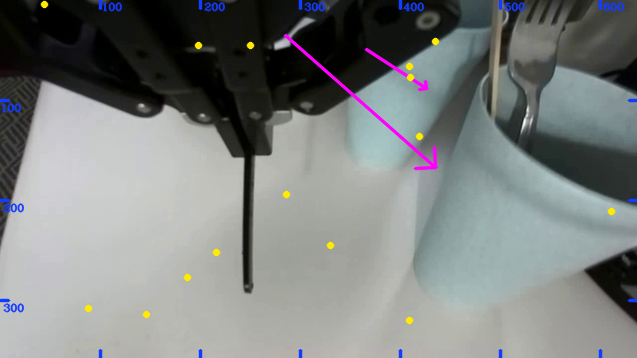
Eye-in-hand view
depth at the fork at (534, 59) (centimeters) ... 15.2
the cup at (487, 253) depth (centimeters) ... 16.1
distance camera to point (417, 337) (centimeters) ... 20.2
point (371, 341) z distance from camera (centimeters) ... 19.7
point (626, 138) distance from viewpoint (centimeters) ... 15.0
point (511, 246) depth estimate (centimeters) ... 14.8
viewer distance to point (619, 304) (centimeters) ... 22.5
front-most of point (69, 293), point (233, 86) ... point (233, 86)
